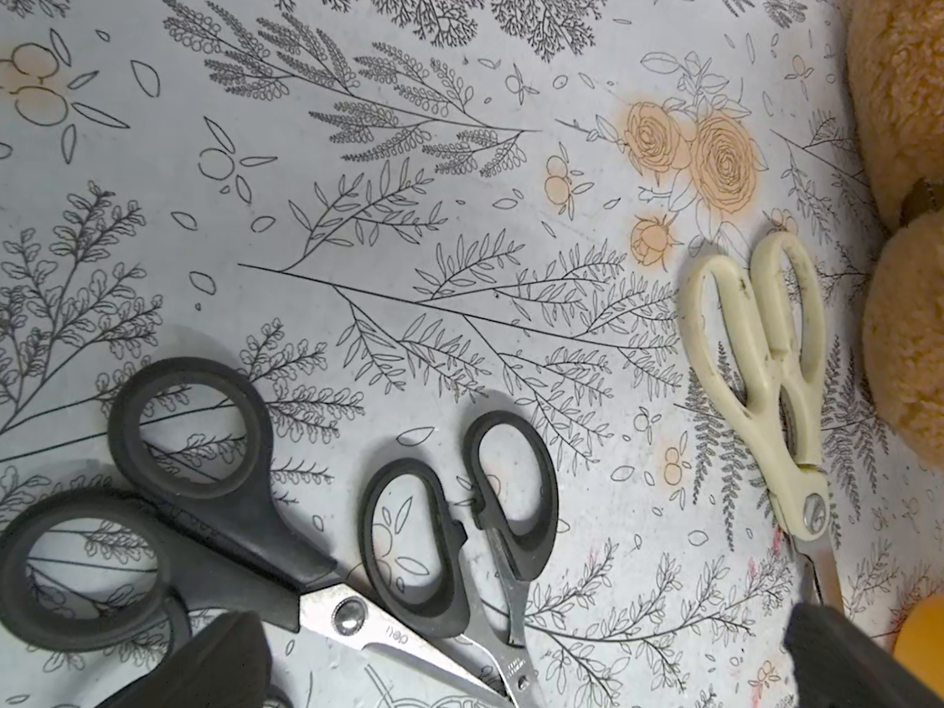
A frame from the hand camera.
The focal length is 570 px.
end effector advance needed to reach the cream shears at column 767, row 361 (inches) = 5
the cream shears at column 767, row 361 lateral offset from jaws (inches; count left as positive) = -4
